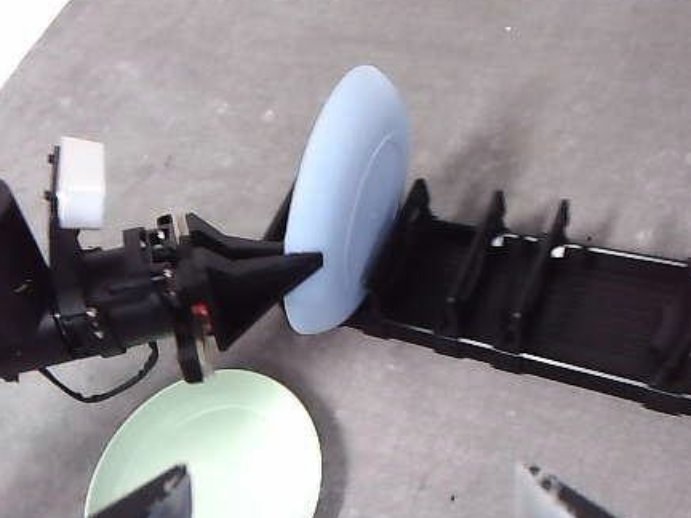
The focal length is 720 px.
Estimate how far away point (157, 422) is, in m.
0.609
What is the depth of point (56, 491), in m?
0.625
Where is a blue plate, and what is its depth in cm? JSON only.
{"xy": [347, 187], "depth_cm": 47.2}
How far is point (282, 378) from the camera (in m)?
0.617
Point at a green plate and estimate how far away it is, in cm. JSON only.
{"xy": [219, 491], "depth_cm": 57.6}
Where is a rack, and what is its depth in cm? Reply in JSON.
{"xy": [595, 323], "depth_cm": 54.5}
